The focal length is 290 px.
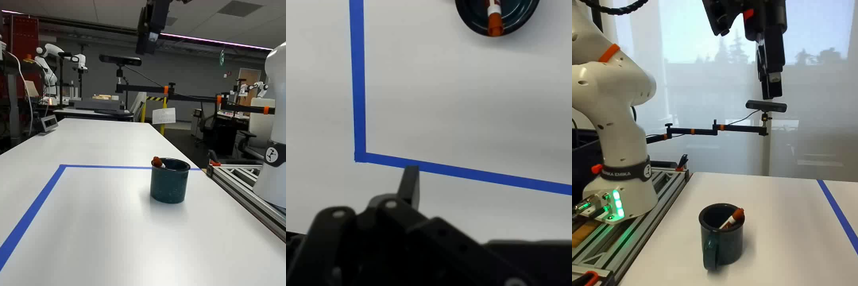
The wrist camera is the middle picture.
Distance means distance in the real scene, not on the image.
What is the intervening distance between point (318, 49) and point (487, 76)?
296mm

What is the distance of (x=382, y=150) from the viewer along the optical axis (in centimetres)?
58.4

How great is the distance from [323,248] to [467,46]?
0.430 m

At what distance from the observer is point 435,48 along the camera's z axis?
18.78 inches

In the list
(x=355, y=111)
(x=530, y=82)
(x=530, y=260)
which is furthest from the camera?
(x=355, y=111)

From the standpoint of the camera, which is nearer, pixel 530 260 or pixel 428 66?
pixel 530 260

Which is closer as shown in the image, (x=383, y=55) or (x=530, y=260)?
(x=530, y=260)

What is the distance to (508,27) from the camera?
14.13 inches

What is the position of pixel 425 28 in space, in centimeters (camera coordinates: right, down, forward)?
(-0.6, -18.2, 46.7)

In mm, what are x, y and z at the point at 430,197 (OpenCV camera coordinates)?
(4, 116, 616)

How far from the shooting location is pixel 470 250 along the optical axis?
8.3 cm

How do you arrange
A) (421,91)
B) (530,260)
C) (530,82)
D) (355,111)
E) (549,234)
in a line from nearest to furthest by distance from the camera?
(530,260) → (530,82) → (421,91) → (355,111) → (549,234)

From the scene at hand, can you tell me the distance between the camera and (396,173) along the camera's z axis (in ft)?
1.971

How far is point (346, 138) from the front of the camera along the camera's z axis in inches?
23.10

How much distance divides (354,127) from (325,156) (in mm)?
102

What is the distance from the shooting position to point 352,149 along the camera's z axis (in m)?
0.595

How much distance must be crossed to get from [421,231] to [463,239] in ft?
0.045

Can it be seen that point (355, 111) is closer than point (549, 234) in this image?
Yes

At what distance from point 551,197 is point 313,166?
0.495 m

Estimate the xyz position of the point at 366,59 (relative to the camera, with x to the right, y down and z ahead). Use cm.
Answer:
(-10.7, -14.4, 50.7)

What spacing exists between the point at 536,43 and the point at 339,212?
0.431m

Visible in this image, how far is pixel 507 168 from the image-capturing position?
547mm

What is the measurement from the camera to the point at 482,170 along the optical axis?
22.02 inches
